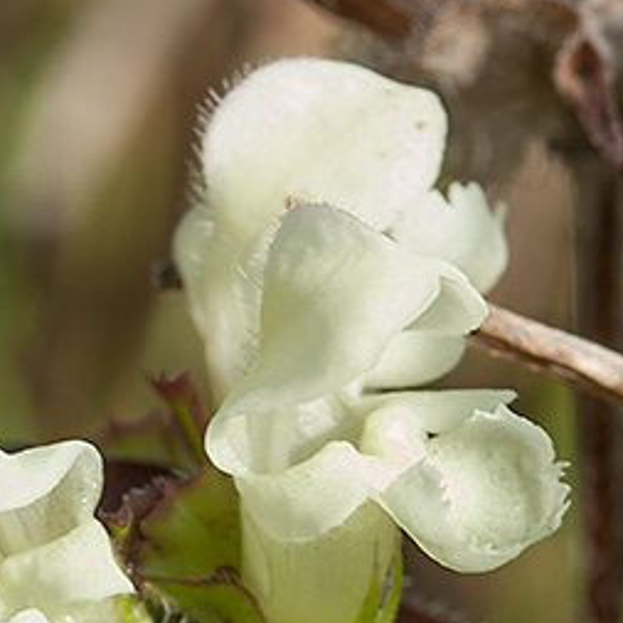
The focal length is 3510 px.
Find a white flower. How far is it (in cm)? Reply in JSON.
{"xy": [353, 350], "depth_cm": 9.7}
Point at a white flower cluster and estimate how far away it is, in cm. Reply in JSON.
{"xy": [16, 540], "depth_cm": 10.4}
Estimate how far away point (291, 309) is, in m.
0.100
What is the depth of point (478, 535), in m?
0.100
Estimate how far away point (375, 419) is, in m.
0.102
